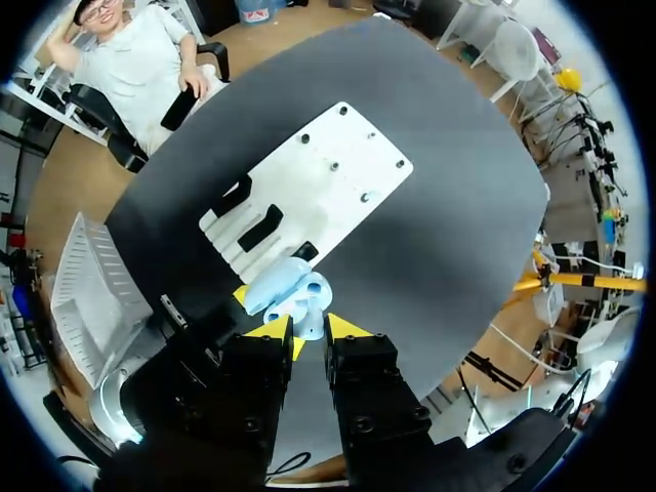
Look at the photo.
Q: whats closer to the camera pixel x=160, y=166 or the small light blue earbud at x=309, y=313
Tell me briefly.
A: Going with the small light blue earbud at x=309, y=313.
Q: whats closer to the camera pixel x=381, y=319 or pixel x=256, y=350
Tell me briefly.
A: Going with pixel x=256, y=350.
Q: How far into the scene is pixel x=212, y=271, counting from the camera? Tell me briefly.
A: Approximately 11.4 in.
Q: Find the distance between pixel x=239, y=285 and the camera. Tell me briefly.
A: Approximately 11.4 in.
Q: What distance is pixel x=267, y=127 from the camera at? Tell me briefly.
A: 11.9 in.
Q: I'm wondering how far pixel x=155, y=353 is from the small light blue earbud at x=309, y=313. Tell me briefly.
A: I'd say 14.4 in.
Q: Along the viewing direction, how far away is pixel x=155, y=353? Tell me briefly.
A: I'd say 10.8 in.
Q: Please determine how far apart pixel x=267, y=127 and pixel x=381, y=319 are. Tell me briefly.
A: The distance is about 13.4 in.
